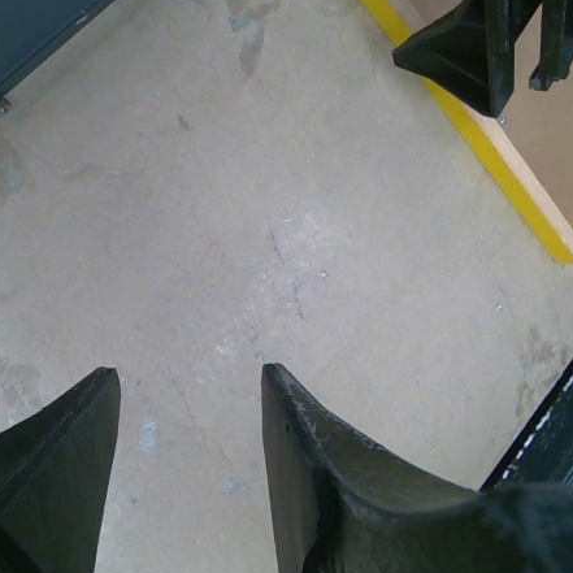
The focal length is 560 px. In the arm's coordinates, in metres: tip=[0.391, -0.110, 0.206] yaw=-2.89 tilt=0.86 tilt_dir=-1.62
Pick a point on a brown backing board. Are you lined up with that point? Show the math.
Brown backing board: pixel (569, 121)
Going straight down, the gripper lands at: (96, 317)
Offset right in the picture ≈ 0.379 m
Offset up in the picture ≈ 0.152 m
Picture right, in the arm's axes = (cos(yaw), sin(yaw)) = (cos(-2.89), sin(-2.89)) = (-0.969, -0.249)
Picture up, in the arm's axes = (-sin(yaw), cos(yaw)) = (0.249, -0.969)
Move = offset right × picture right + offset up × picture up = 0.379 × (-0.969, -0.249) + 0.152 × (0.249, -0.969) = (-0.329, -0.242) m
Target = tip + move = (0.391, -0.110) + (-0.329, -0.242) = (0.062, -0.352) m
Distance to move = √((-0.329)² + (-0.242)²) = 0.408 m
Lined up (within 0.02 m)? 0.408 ≥ 0.02, so no
